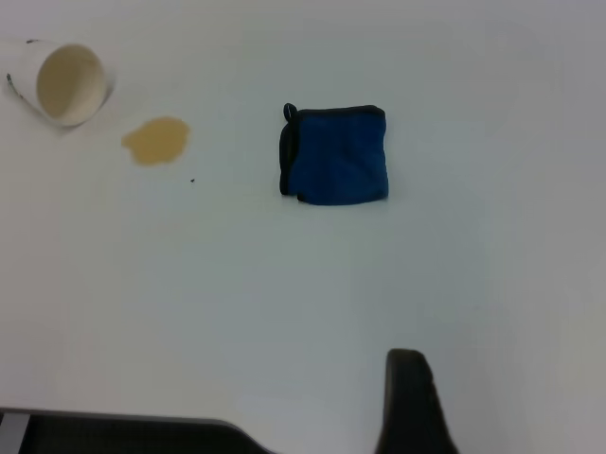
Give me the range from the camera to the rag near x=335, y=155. It's 59 cm away.
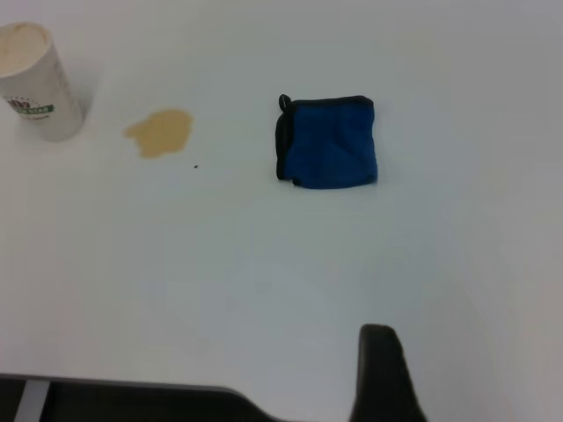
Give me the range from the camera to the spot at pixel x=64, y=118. It's 62 cm away.
